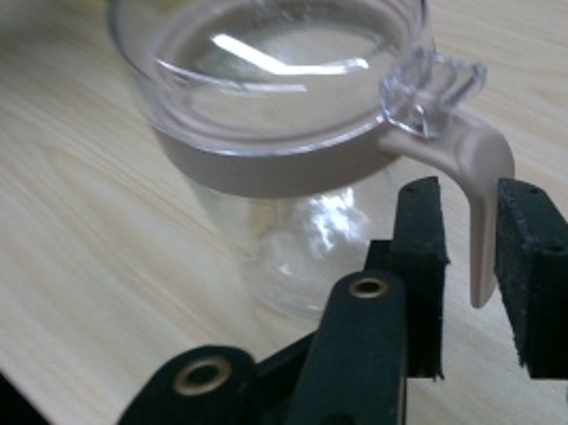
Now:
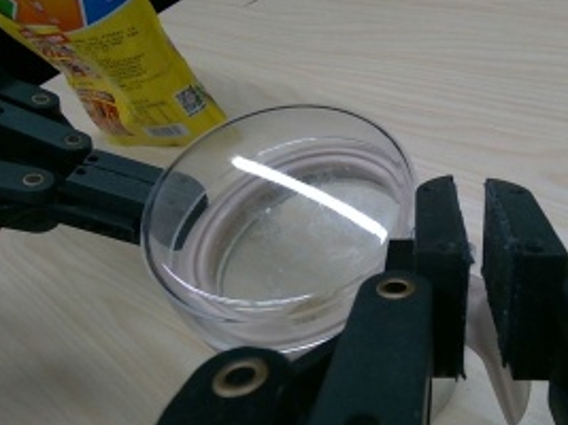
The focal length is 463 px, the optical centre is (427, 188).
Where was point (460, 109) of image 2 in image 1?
[456, 18]
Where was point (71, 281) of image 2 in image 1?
out of view
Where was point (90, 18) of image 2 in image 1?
out of view
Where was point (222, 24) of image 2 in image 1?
out of view
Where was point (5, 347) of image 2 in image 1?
out of view
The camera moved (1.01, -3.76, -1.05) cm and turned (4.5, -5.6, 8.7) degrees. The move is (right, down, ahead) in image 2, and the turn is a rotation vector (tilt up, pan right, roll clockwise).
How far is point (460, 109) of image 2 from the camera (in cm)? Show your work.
Match in image 1: (456, 18)
Lens distortion: small
Without the rotation = (456, 18) rotated by (-4.5, 5.6, -8.7) degrees = (477, 51)
Disparity in y = 51 - 109 = -58 px
Pixels from centre = 51 - 188 = -137 px
Depth = (focal length * move down - pixels from centre * move ahead) / disparity = (463 * (-3.76) - (-137) * (-1.05)) / (-58) = (-1740.88 - 143.85) / (-58) = -1884.73 / (-58) = 32.5 cm
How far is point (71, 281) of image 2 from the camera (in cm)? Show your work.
Match in image 1: out of view, so can't triangulate
Depth ≈ 27.0 cm
